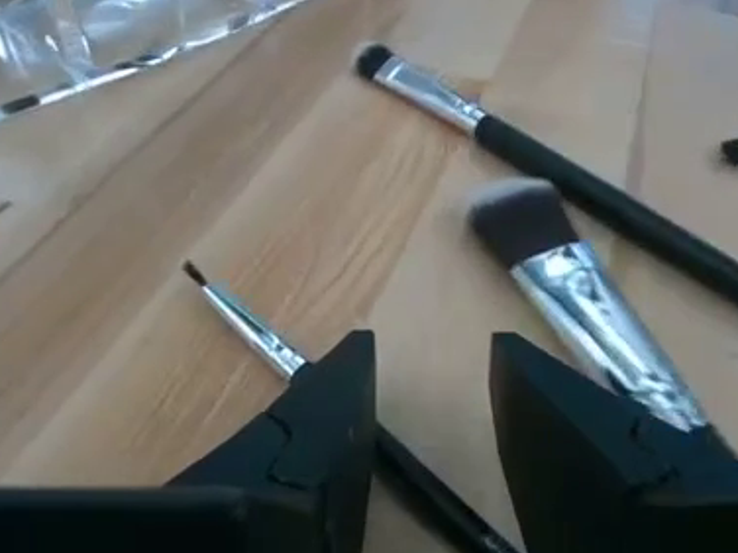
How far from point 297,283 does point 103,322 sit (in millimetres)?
41

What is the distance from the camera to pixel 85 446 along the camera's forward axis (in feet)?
0.373

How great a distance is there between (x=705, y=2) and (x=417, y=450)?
21.9 cm

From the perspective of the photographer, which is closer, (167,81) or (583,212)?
(583,212)

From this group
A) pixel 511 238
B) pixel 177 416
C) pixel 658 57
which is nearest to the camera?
pixel 177 416

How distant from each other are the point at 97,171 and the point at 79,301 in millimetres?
45

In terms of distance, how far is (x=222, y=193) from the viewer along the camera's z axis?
16.0 cm

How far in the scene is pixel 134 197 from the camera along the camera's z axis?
15.9cm

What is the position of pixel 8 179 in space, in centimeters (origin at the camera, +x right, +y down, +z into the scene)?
(-9.3, -2.5, 16.4)

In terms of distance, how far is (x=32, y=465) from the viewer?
111mm

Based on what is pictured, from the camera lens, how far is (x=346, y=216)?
154 millimetres

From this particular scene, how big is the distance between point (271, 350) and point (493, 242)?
0.054m

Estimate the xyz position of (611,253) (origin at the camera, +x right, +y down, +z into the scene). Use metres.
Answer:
(0.056, -0.005, 0.145)

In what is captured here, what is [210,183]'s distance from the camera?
0.163m

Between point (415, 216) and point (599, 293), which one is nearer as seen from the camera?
point (599, 293)

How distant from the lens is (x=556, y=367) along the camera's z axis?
0.297 feet

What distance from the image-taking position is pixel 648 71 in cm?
20.0
